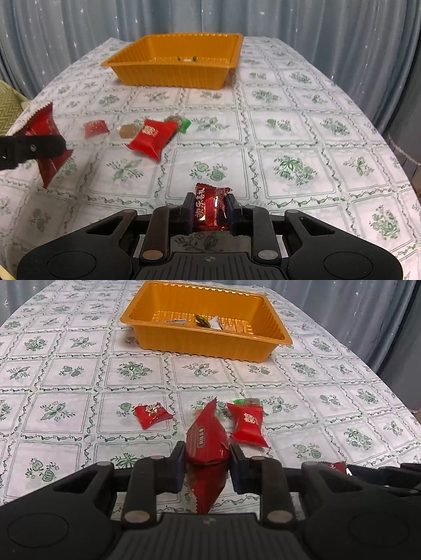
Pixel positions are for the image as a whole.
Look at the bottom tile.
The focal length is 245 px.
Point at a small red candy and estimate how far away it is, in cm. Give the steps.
Position in the image: (151, 415)
Opposite edges: (137, 419), (164, 407)
Size in pixels = √((164 - 137)² + (419 - 407)²) = 30 px
True size ≈ 3.5 cm
Depth = focal length × true size / size in pixels = 245 × 3.5 / 30 = 28.6 cm
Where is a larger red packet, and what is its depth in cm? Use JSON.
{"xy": [248, 424], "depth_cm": 26.7}
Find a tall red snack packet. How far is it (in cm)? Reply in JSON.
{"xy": [205, 439], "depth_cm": 13.6}
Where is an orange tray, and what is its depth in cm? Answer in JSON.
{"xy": [205, 345], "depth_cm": 38.7}
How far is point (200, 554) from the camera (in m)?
0.05
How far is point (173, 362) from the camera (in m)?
0.39
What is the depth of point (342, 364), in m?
0.47
